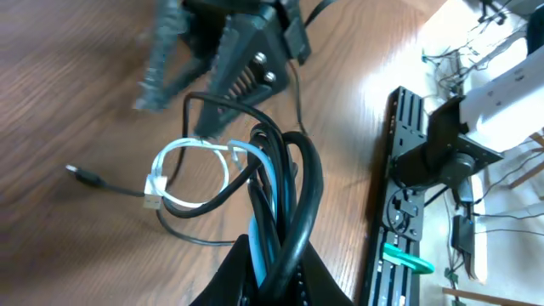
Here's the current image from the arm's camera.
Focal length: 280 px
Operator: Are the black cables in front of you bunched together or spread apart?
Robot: Bunched together.
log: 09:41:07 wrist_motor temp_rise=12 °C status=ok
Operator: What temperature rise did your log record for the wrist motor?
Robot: The log recorded a temperature rise of 12 °C.
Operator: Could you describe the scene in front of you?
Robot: A bundle of mostly black cables, with some light blue and white ones, is in the foreground over a brown, wood-like table. Behind it are a black robotic gripper or hand and, to the right, a white and black piece of equipment beside a long dark object with a green item on it. More cables are visible in the background on the right.
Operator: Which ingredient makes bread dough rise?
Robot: Yeast.
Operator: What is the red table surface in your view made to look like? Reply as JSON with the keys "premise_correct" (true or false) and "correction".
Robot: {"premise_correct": false, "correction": "The table surface is brown with a wood-like look, not red."}
Operator: Camera-to-point @ (408, 212) range (cm)?
Robot: It's roughly 40.9 cm from the lens.
